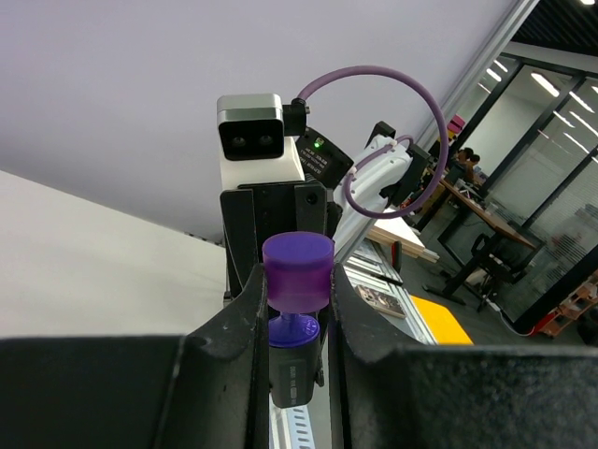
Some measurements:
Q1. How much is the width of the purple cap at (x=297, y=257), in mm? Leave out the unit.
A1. 23

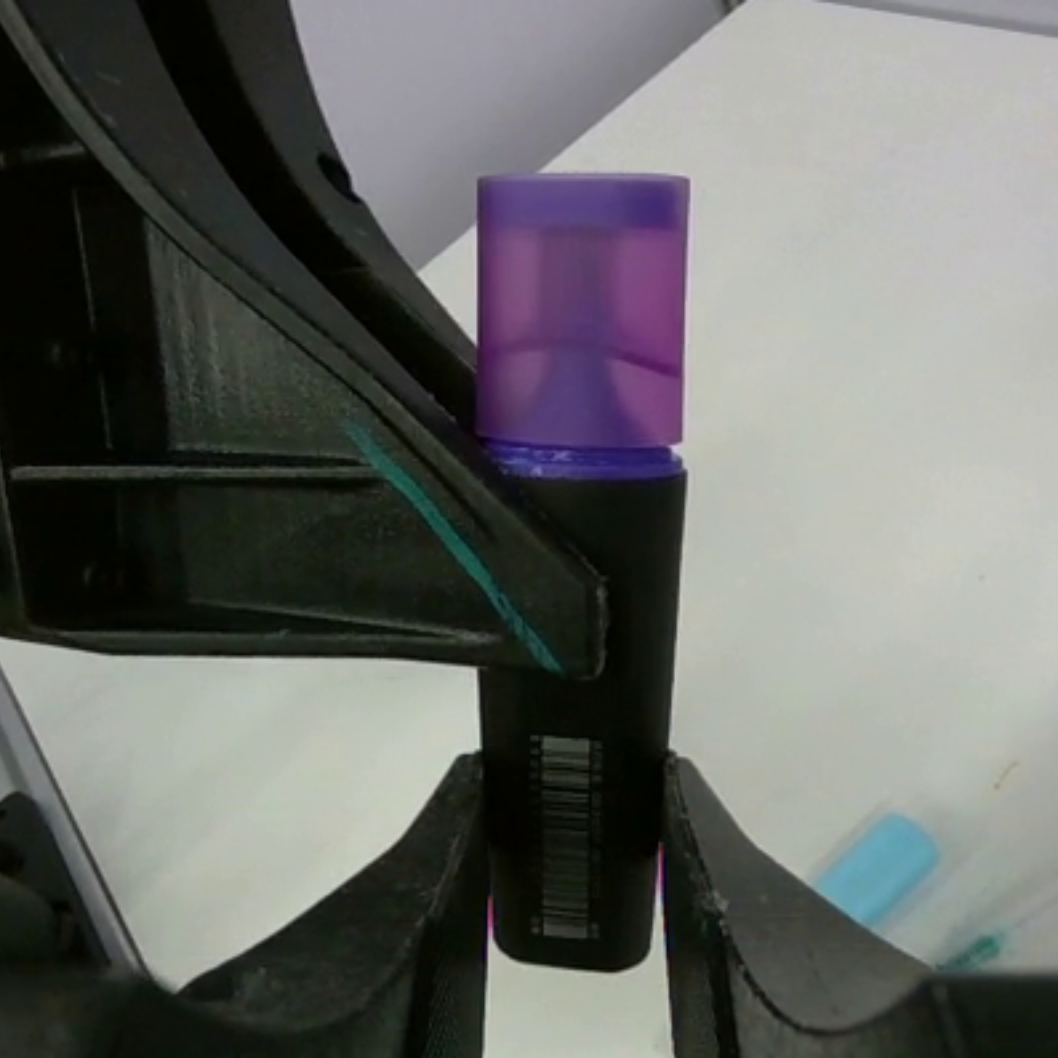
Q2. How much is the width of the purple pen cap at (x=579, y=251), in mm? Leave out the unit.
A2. 25

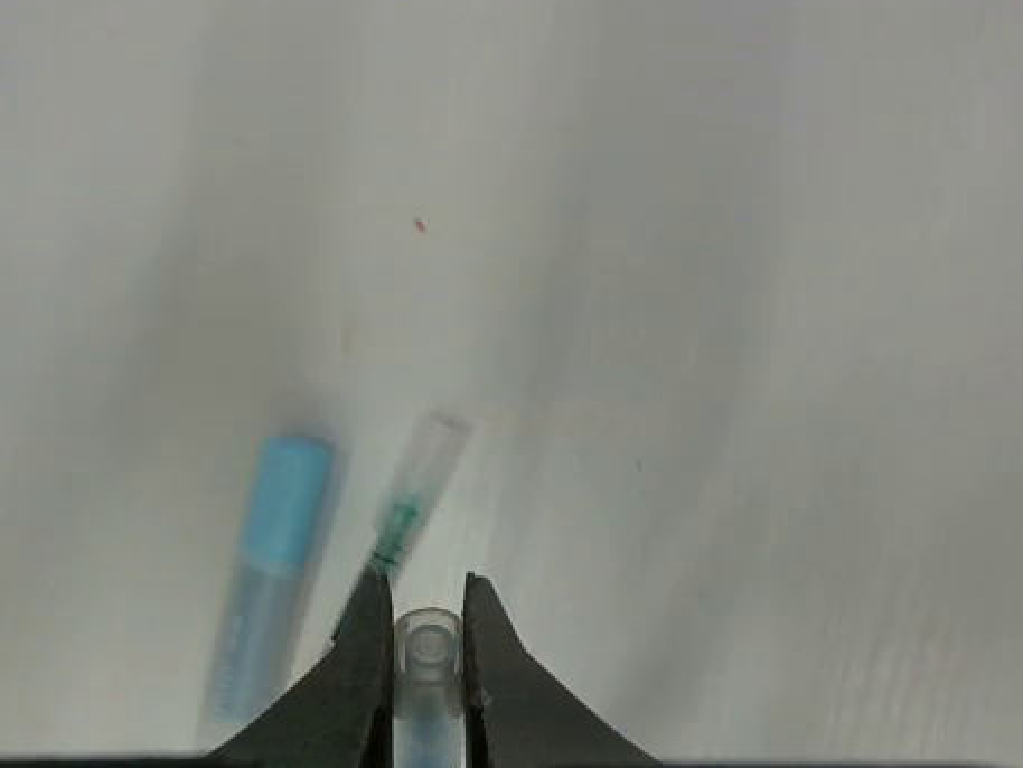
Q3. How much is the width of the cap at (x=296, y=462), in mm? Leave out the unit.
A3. 24

